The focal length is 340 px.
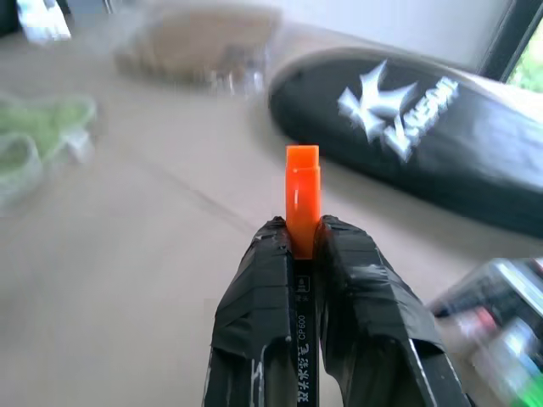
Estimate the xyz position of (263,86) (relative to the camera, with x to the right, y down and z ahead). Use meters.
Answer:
(-0.007, -0.152, 0.428)

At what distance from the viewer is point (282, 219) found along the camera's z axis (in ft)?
0.31

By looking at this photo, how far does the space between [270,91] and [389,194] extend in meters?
0.21

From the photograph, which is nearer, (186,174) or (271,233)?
(271,233)

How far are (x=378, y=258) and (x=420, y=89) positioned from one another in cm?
37.2

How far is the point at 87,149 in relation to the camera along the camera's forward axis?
37.8 centimetres

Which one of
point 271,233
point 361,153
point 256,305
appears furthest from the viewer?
point 361,153

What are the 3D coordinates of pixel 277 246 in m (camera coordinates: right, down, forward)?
(0.002, 0.010, 0.077)

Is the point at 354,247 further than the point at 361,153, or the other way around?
the point at 361,153

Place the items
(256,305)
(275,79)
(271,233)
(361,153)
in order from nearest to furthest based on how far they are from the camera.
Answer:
(256,305) < (271,233) < (361,153) < (275,79)

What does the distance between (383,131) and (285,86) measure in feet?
0.49

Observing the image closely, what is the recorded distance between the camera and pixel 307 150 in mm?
93

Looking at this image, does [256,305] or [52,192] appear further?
[52,192]

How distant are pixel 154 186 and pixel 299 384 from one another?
1.011 ft

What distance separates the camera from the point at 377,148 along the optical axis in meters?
0.32

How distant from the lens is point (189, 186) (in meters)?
0.35

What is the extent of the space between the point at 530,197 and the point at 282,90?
0.938ft

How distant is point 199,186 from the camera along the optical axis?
0.35 m

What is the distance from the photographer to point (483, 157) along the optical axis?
1.028ft

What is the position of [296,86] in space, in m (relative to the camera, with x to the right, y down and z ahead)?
(0.034, -0.148, 0.419)

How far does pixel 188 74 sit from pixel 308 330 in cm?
42.3

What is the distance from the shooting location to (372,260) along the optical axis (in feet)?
0.22

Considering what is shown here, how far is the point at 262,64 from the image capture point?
0.45m
